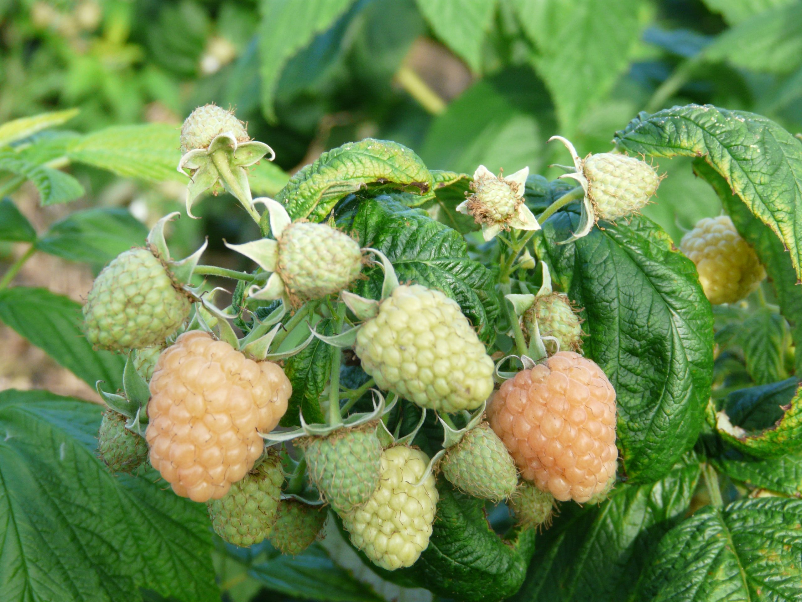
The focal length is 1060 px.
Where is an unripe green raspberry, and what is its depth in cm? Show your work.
Location: (425, 351)
Edges: (378, 314), (486, 398)
Size in pixels = sqrt((486 - 378)^2 + (398 - 314)^2) = 137 px
Actual size: about 2.0 cm
Depth = focal length * actual size / size in pixels = 1060 * 2.0 / 137 = 15.5 cm
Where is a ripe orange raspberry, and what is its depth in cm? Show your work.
Location: (211, 414)
Edges: (188, 496), (230, 345)
Size in pixels = sqrt((230 - 188)^2 + (496 - 345)^2) = 157 px
Actual size: about 2.4 cm
Depth = focal length * actual size / size in pixels = 1060 * 2.4 / 157 = 16.2 cm
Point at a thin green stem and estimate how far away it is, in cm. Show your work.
Location: (335, 372)
Edges: (332, 425), (340, 303)
Size in pixels = sqrt((340 - 332)^2 + (425 - 303)^2) = 122 px
Actual size: about 2.0 cm
Depth = focal length * actual size / size in pixels = 1060 * 2.0 / 122 = 17.4 cm
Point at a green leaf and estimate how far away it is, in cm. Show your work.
Location: (638, 331)
Edges: (602, 223), (679, 456)
Size in pixels = sqrt((679 - 602)^2 + (456 - 223)^2) = 245 px
Actual size: about 4.4 cm
Depth = focal length * actual size / size in pixels = 1060 * 4.4 / 245 = 19.0 cm
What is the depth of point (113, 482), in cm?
21.3
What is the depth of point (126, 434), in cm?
17.5
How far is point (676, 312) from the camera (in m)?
0.189
